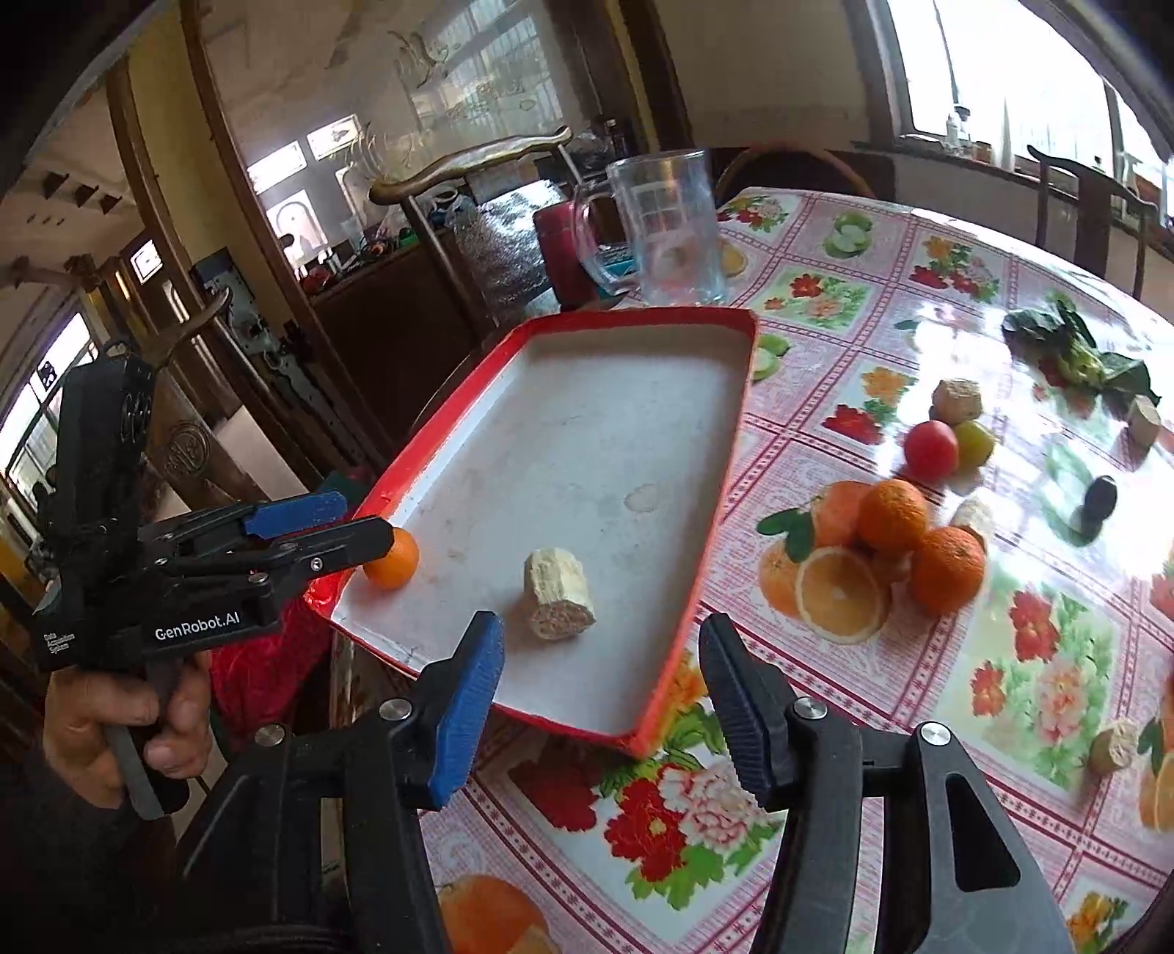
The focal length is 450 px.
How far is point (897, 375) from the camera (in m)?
0.256
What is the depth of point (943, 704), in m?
0.125
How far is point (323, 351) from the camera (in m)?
0.982
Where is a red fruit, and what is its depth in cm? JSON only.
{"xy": [930, 450], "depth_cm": 18.3}
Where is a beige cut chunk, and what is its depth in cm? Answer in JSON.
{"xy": [556, 596], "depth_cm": 17.9}
